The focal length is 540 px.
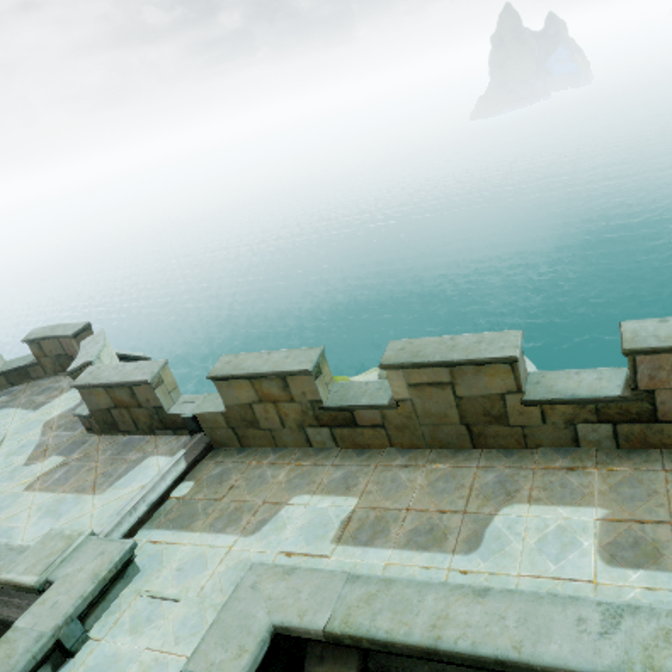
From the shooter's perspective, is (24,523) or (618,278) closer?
(24,523)

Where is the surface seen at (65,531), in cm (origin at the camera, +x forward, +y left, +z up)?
(1003, 450, -329)

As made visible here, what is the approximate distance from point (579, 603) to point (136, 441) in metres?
9.97

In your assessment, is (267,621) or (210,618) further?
(210,618)

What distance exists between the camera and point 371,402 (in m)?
9.71

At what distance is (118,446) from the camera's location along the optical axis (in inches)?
508

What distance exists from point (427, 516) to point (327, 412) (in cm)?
283

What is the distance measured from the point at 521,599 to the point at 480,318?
5713 centimetres

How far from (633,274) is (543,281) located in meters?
12.4

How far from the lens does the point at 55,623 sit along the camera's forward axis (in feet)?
27.0

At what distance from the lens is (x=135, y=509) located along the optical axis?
34.4 feet

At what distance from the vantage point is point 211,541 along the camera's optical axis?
31.1ft

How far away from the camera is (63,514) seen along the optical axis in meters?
11.1

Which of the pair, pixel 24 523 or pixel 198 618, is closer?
pixel 198 618

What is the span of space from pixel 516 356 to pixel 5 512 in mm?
10487

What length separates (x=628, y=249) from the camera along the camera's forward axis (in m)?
68.0

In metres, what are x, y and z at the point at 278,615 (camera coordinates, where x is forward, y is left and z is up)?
(6.94, 0.65, -3.37)

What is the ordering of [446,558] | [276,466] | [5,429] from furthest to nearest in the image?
[5,429] > [276,466] > [446,558]

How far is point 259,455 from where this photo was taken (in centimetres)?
1129

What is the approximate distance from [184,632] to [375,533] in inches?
113

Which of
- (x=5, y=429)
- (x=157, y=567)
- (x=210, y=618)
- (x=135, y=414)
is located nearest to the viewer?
(x=210, y=618)

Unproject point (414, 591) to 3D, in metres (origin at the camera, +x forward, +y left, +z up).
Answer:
(6.52, -0.95, -2.99)

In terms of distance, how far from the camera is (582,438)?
826 centimetres
